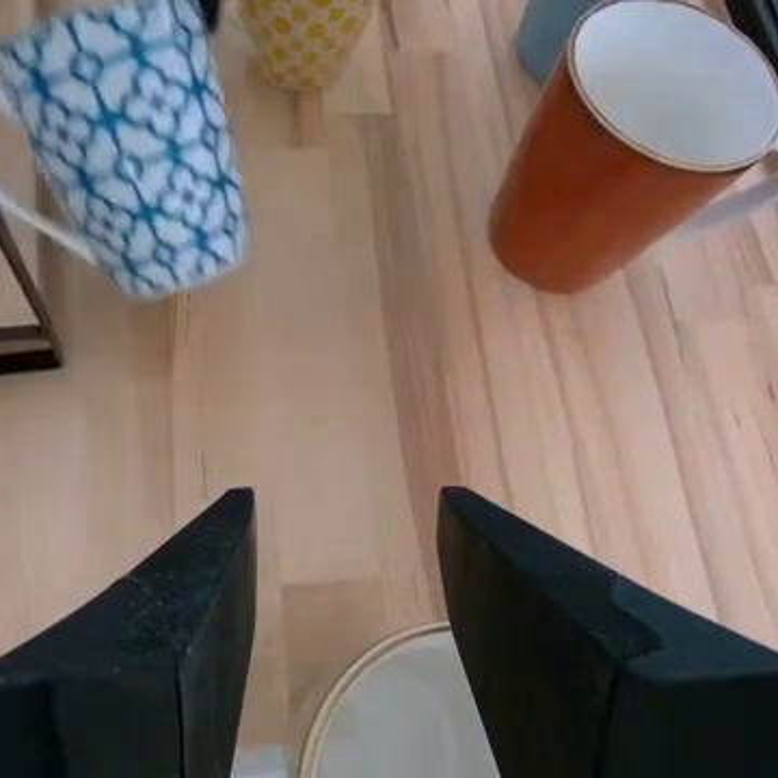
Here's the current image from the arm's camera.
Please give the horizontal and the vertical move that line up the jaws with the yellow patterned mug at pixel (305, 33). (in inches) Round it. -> 0 left / 4 up
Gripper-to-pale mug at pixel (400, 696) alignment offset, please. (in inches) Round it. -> 1 right / 7 down
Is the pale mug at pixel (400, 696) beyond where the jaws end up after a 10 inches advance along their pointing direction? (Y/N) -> N
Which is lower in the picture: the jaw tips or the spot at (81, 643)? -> the spot at (81, 643)
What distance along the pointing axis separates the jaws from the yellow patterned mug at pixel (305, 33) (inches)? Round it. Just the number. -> 12
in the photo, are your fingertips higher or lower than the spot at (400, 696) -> higher
